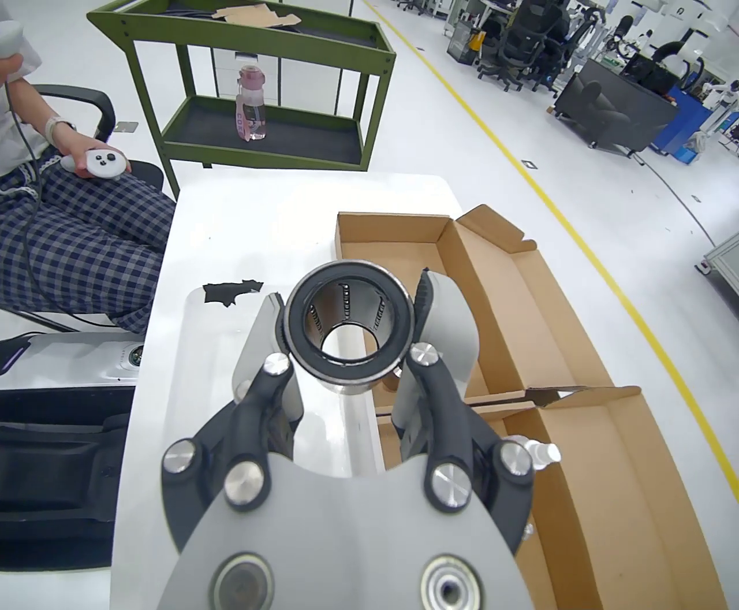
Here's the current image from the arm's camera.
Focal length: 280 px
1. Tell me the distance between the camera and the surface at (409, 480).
Approximately 5.9 centimetres
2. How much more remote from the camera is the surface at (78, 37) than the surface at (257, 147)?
Approximately 115.6 centimetres
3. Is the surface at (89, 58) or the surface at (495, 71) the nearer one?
The surface at (89, 58)
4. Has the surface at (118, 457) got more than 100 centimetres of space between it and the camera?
No
